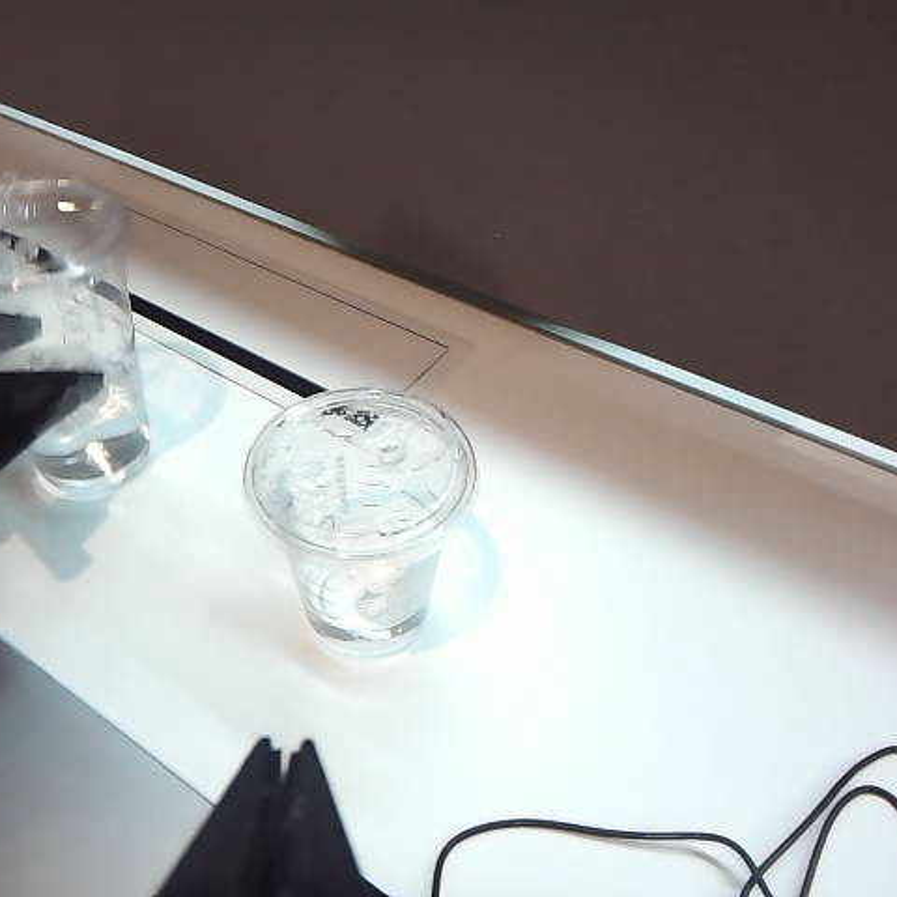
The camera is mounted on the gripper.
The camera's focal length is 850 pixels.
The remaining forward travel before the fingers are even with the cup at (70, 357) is 30.5 centimeters.
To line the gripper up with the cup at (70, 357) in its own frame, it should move 14.1 centimeters to the left and 9.6 centimeters down.
